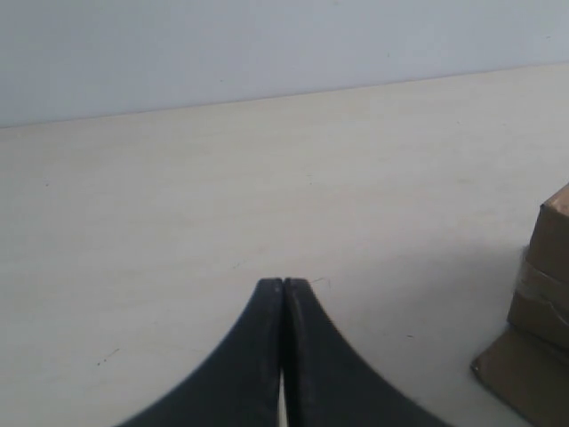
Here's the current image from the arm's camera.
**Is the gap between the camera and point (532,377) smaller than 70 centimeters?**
yes

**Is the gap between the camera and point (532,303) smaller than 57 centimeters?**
yes

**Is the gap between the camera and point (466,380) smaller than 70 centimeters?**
yes

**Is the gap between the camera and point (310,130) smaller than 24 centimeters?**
no

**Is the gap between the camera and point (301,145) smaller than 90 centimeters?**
yes

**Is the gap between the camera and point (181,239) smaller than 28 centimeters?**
no

